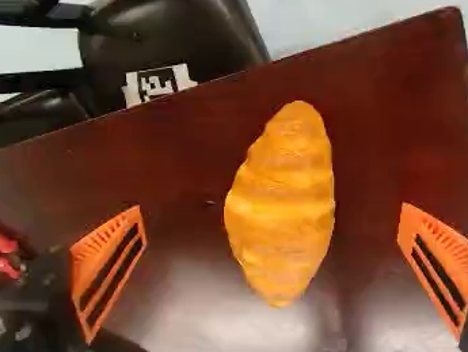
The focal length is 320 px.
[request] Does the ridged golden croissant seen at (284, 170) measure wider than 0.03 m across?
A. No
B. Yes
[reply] B
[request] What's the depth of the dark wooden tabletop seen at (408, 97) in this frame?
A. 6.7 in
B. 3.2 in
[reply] A
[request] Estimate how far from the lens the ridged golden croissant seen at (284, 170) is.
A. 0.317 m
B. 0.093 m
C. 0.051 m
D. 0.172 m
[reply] D
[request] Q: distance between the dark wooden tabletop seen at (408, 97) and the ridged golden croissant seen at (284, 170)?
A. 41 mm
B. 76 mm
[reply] B
